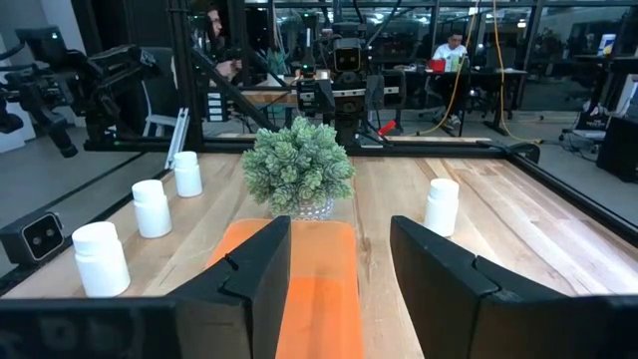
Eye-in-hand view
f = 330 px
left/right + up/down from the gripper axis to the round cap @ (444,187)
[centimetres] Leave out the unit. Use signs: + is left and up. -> [-15.5, -10.5]
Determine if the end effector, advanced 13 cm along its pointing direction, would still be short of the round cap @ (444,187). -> yes
